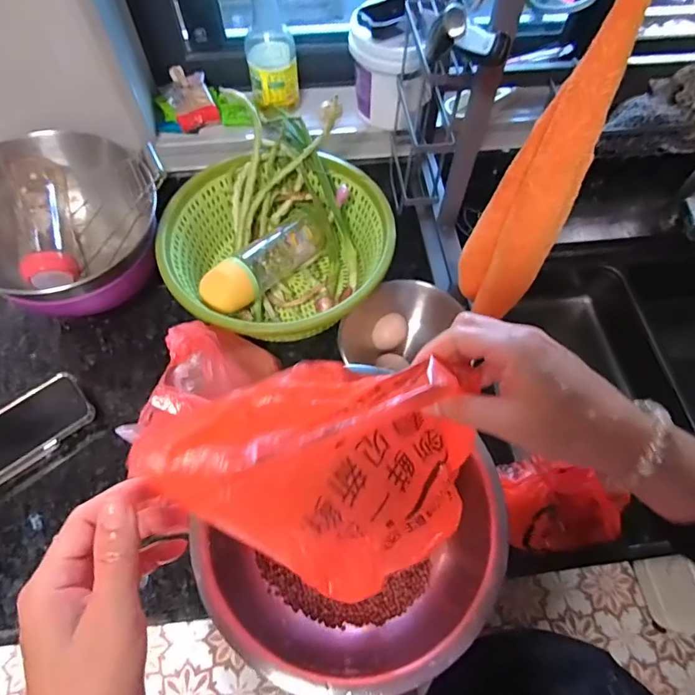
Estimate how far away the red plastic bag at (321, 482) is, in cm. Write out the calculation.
Opposite edges: (131, 449), (473, 449)
Physical size ≈ 23.4 cm
Apparent size = 473 − 131 = 342 px
Focal length ≈ 460 px
Depth = focal length × physical size ÷ apparent size = 460 × 23.4 ÷ 342 = 31.5 cm
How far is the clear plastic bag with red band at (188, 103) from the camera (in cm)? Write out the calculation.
Opposite edges: (171, 66), (198, 131)
Physical size ≈ 10.2 cm
Apparent size = √((198 − 171)² + (131 − 66)²) = 70 px
Depth = focal length × physical size ÷ apparent size = 460 × 10.2 ÷ 70 = 67.0 cm
